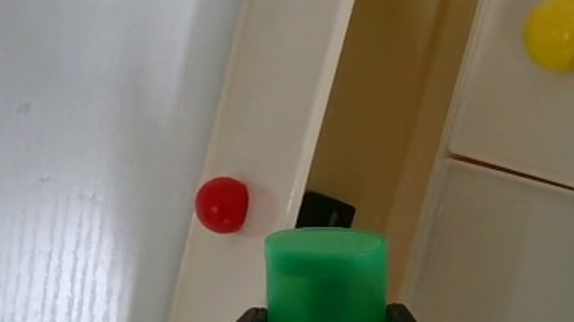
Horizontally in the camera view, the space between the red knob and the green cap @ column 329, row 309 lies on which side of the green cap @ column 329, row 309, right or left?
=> Left.
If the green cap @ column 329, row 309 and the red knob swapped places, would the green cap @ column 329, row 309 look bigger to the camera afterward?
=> No.
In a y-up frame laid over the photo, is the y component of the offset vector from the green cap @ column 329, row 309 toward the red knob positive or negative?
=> Positive.
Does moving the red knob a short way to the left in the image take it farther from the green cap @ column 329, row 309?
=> Yes.
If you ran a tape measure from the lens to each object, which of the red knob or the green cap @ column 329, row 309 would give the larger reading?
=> The red knob.
